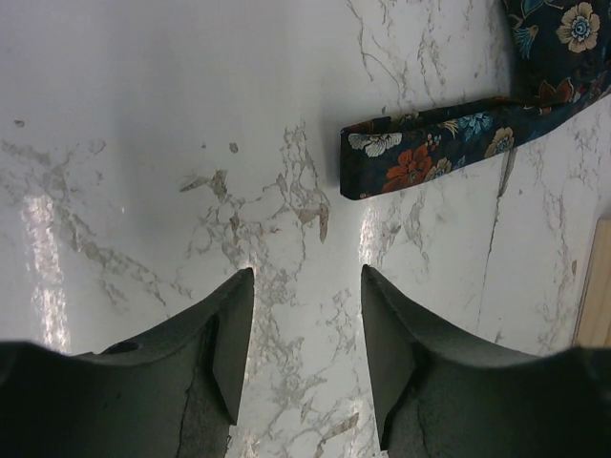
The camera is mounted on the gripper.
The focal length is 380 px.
camera range to the surface at (417, 80) (centimetres): 20.8
the surface at (253, 355)–the surface at (370, 288) distance (centimetres): 10.2
the surface at (215, 19) depth (from camera) (centimetres): 15.7
